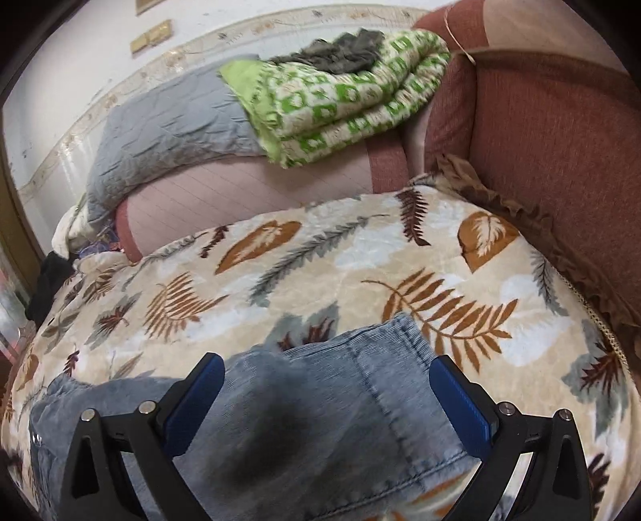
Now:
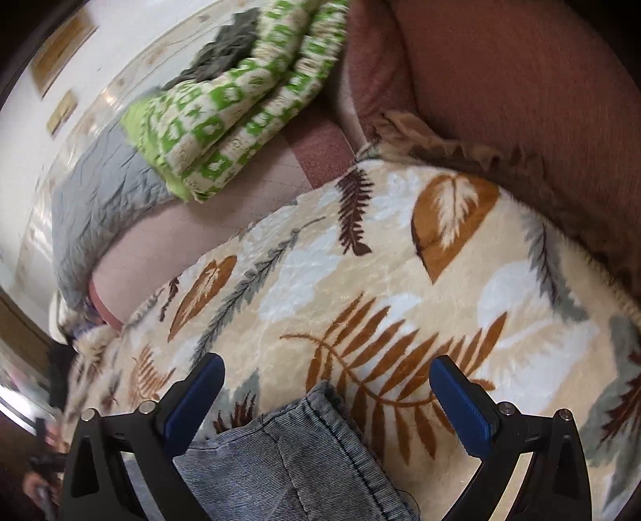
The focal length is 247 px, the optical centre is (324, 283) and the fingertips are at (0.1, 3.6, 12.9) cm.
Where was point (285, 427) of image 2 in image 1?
[371, 340]
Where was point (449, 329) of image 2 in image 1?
[483, 300]
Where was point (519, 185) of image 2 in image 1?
[532, 233]
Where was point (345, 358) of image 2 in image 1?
[412, 304]
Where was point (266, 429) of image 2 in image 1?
[351, 343]
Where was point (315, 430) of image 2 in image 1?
[398, 344]
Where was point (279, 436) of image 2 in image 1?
[361, 350]
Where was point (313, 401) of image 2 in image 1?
[402, 319]
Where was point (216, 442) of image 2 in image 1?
[287, 356]
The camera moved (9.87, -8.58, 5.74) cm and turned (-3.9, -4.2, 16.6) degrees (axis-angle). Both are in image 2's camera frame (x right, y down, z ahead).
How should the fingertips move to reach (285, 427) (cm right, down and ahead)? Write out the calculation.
Same point in image 1: (371, 340)
Lens distortion: too large to triangulate
Estimated depth ~ 16.1 cm
Right of the camera ~ -3.0 cm
Down from the camera ~ 10.9 cm
Offset = (right, down, depth) - fingertips = (-3.0, 10.9, 16.1) - (0.1, 3.6, 12.9) = (-3.1, 7.3, 3.2) cm
Is that point where the fingertips would close? no
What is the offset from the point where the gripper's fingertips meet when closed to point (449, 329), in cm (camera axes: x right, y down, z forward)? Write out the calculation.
Same point in image 1: (483, 300)
Lens distortion: too large to triangulate
Estimated depth ~ 16.6 cm
Right of the camera ~ 9.4 cm
Down from the camera ~ 3.5 cm
Offset = (right, down, depth) - fingertips = (9.4, 3.5, 16.6) - (0.1, 3.6, 12.9) = (9.3, -0.1, 3.7) cm
Is that point where the fingertips would close? no
